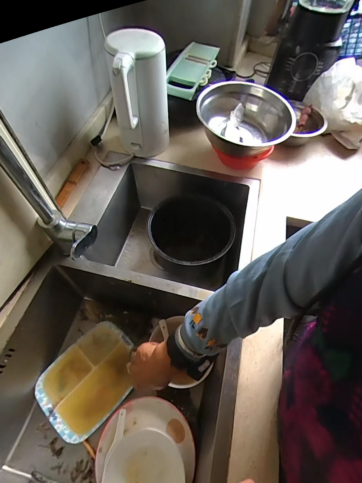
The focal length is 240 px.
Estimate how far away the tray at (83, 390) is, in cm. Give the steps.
Edge pixels: (48, 421), (130, 339)
True size ≈ 27.9 cm
Size in pixels = sqrt((130 - 48)^2 + (421 - 339)^2) = 116 px
Depth = focal length * true size / size in pixels = 240 * 27.9 / 116 = 57.7 cm
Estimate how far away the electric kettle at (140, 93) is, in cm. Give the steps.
Edge pixels: (131, 27), (153, 156)
True size ≈ 33.5 cm
Size in pixels = sqrt((153 - 131)^2 + (156 - 27)^2) = 131 px
Depth = focal length * true size / size in pixels = 240 * 33.5 / 131 = 61.4 cm
